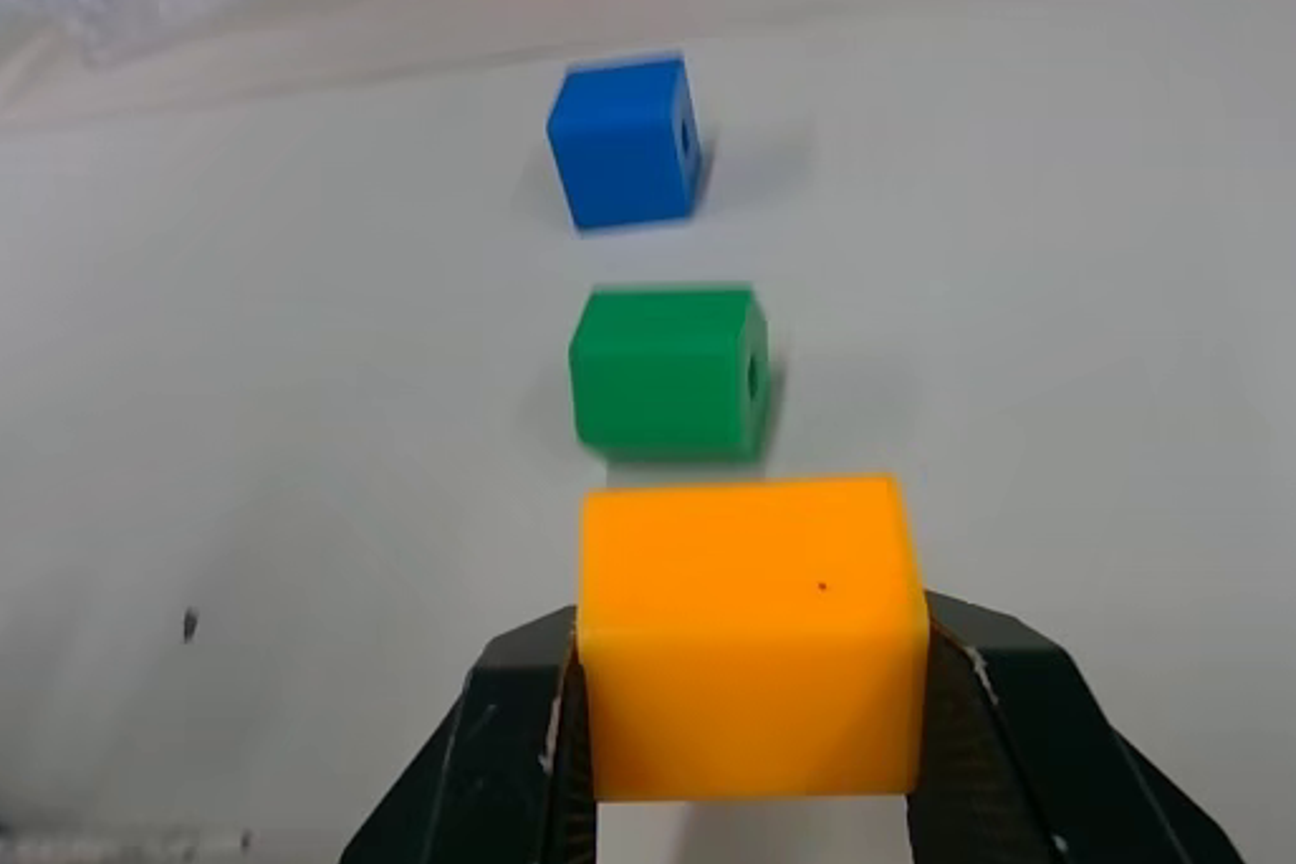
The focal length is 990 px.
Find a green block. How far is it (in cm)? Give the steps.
Position in the image: (670, 360)
Edges: (572, 372), (769, 372)
Apparent span = 769 - 572 = 197 px
Physical span ~ 3.6 cm
Depth = focal length * physical span / apparent span = 990 * 3.6 / 197 = 18.1 cm
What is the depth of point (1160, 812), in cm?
6.3
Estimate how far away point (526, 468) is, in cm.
19.9
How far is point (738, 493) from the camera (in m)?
0.091
